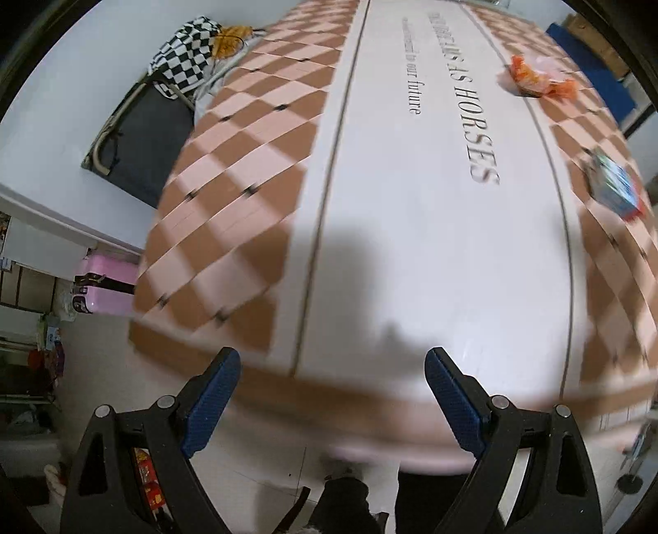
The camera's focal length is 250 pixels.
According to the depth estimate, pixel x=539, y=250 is 15.3 centimetres from the camera.
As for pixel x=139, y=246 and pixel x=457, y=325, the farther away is pixel x=139, y=246.
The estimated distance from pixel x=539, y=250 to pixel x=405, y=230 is 12.2 centimetres.
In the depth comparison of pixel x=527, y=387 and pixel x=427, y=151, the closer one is pixel x=527, y=387.
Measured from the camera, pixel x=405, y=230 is 18.2 centimetres away.
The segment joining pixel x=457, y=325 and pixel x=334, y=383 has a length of 9.7 centimetres.
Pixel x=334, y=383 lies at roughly 16.9 centimetres from the camera.
